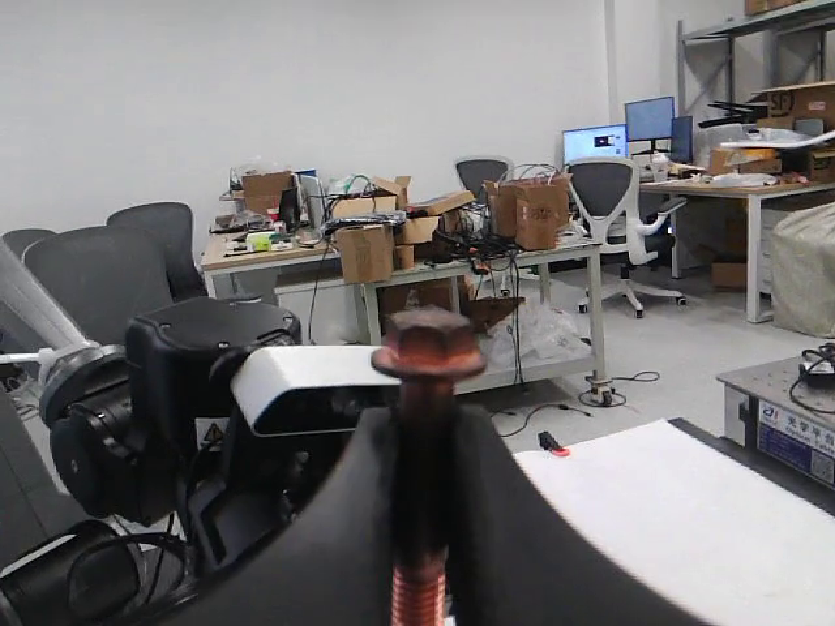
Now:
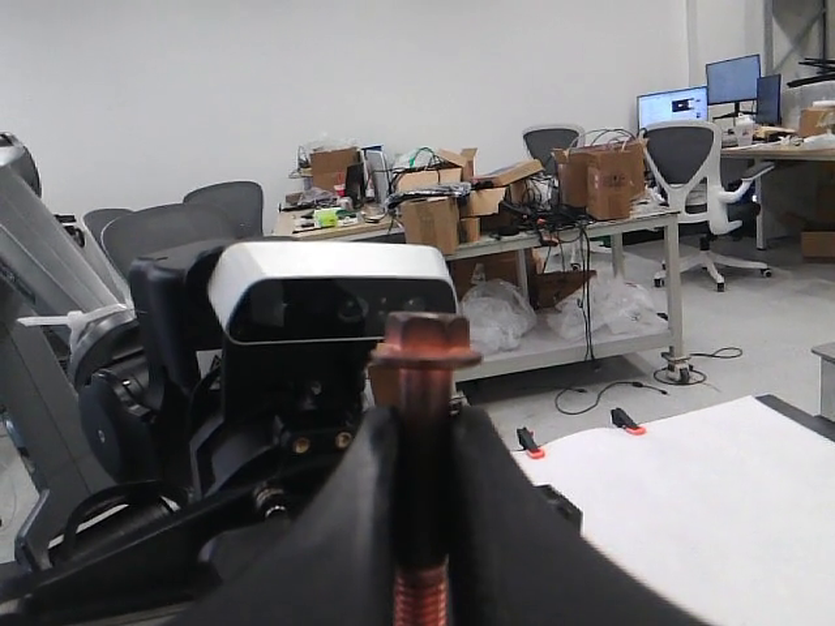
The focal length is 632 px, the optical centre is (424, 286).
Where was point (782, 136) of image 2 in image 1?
[693, 173]
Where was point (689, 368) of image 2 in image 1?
[611, 391]
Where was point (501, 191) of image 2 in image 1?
[435, 219]
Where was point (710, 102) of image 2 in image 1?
[629, 139]
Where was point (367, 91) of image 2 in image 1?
[302, 117]
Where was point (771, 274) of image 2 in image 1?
[685, 302]
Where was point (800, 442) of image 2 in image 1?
[707, 461]
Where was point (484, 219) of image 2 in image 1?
[419, 247]
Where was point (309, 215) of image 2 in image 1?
[242, 239]
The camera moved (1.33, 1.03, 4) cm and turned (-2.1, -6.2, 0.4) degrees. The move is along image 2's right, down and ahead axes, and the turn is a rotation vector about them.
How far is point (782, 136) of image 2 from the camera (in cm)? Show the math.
Same point in image 1: (693, 173)
Lens distortion: small
Corrected for the turn = (693, 173) rotated by (2.1, 6.2, -0.4) degrees = (780, 140)
Parallax in y = 140 - 136 = 4 px, too small to triangulate
Depth by eye ≈ 404.0 cm
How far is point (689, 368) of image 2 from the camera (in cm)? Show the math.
Same point in image 1: (611, 391)
Lens distortion: small
Corrected for the turn = (611, 391) rotated by (2.1, 6.2, -0.4) degrees = (688, 369)
Parallax in x = 688 - 689 = -1 px, too small to triangulate
Depth by eye ≈ 288.7 cm
